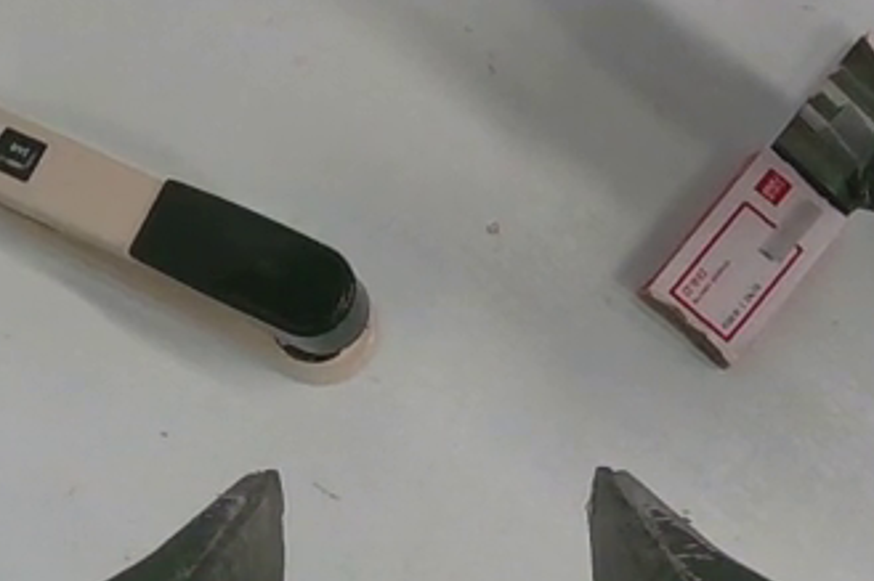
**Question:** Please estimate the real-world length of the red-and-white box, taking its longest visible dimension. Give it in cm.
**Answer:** ~6.7cm

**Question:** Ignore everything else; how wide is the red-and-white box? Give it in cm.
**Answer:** ~3.8cm

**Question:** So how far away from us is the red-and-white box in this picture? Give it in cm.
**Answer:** ~35.0cm

